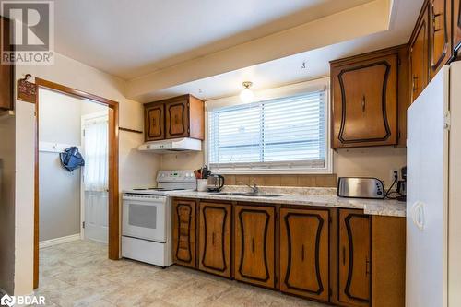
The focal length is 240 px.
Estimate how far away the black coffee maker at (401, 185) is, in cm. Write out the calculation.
Edge pixels: (403, 166), (402, 200)
Actual size: about 30.7 cm
Size in the image = sqrt((403 - 402)^2 + (200 - 166)^2) = 34 px
Depth = focal length * actual size / size in the image = 240 * 30.7 / 34 = 216.7 cm
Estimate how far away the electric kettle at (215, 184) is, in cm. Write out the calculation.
Edge pixels: (215, 174), (215, 191)
Actual size: about 24.4 cm
Size in the image = 191 - 174 = 17 px
Depth = focal length * actual size / size in the image = 240 * 24.4 / 17 = 344.5 cm
